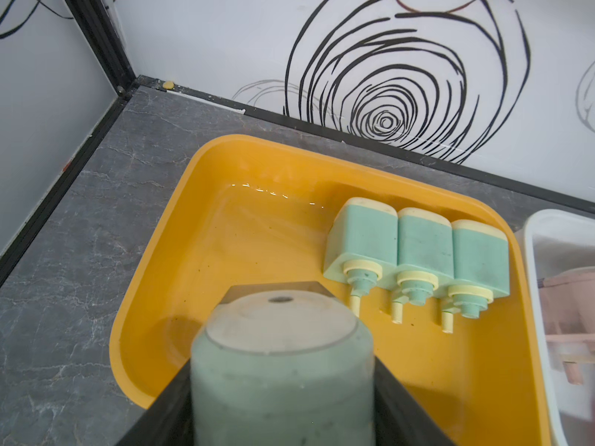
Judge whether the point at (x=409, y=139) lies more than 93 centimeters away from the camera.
no
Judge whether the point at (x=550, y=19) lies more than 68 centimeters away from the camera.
no
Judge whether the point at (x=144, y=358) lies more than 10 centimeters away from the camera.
yes
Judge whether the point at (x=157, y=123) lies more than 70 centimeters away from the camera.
no
